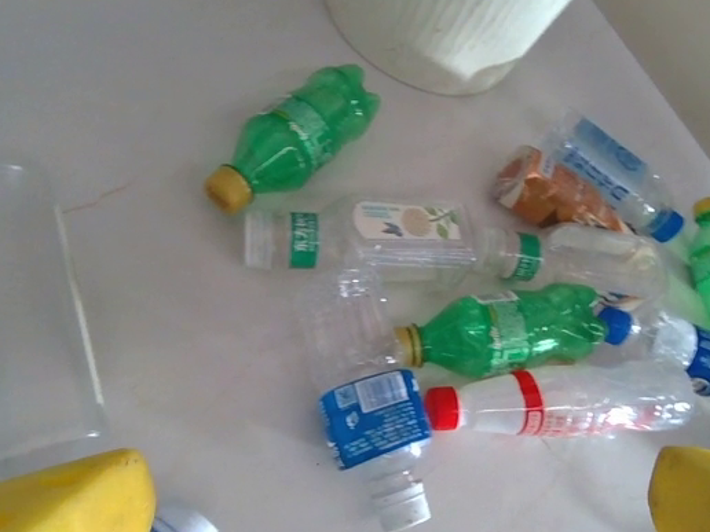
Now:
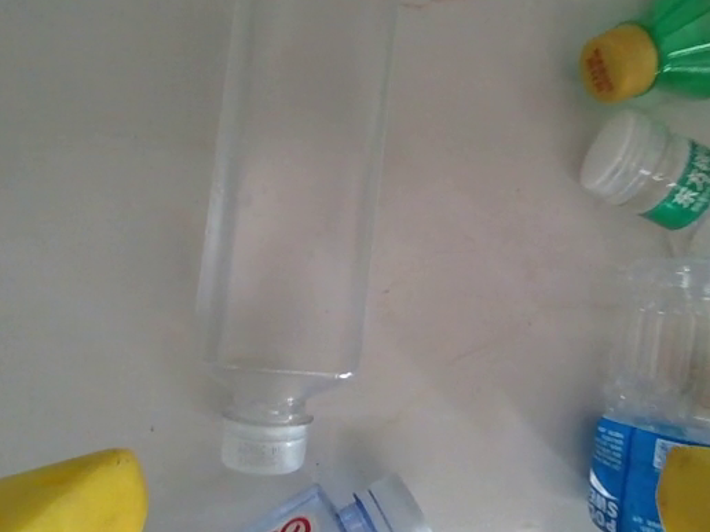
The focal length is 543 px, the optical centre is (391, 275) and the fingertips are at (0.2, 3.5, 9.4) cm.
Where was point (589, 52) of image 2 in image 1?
[206, 190]
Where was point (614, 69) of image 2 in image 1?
[223, 194]
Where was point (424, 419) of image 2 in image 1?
[197, 460]
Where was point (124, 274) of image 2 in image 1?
out of view
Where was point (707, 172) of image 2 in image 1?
[306, 226]
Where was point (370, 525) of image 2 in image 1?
out of view
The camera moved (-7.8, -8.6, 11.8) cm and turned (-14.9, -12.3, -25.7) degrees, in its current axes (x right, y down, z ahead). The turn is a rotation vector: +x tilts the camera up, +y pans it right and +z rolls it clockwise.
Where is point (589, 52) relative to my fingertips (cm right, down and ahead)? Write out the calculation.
Same point in image 1: (206, 190)
Lens distortion: small
Without the rotation = (206, 190) rotated by (14.9, 12.3, 25.7) degrees = (404, -5)
Disparity in x = 404 - 589 = -185 px
Pixels from centre = 404 - 391 = 13 px
Depth = (focal length × move right - pixels from centre × move ahead) / disparity = (543 × (-7.8) - 13 × 11.8) / (-185) = (-4235.4 - 153.4) / (-185) = -4388.8 / (-185) = 23.7 cm
Right of the camera = (x - centre x) × depth / focal length = (589 - 391) × 23.7 / 543 = 8.6 cm
Down from the camera = (y - centre y) × depth / focal length = (52 - 275) × 23.7 / 543 = -9.7 cm
From the fingertips = (right, down, depth) - fingertips = (8.6, -9.7, 23.7) - (0.2, 3.5, 9.4) = (8.4, -13.2, 14.3) cm
Would closing now pinch that exact spot? no
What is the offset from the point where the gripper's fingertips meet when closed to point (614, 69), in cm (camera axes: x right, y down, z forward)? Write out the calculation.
Same point in image 1: (223, 194)
Lens distortion: small
Without the rotation = (223, 194) rotated by (14.9, 12.3, 25.7) degrees = (418, 6)
Disparity in x = 418 - 614 = -196 px
Pixels from centre = 418 - 391 = 27 px
Depth = (focal length × move right - pixels from centre × move ahead) / disparity = (543 × (-7.8) - 27 × 11.8) / (-196) = (-4235.4 - 318.6) / (-196) = -4554 / (-196) = 23.2 cm
Right of the camera = (x - centre x) × depth / focal length = (614 - 391) × 23.2 / 543 = 9.5 cm
Down from the camera = (y - centre y) × depth / focal length = (69 - 275) × 23.2 / 543 = -8.8 cm
From the fingertips = (right, down, depth) - fingertips = (9.5, -8.8, 23.2) - (0.2, 3.5, 9.4) = (9.3, -12.3, 13.8) cm
Would closing now pinch that exact spot? no
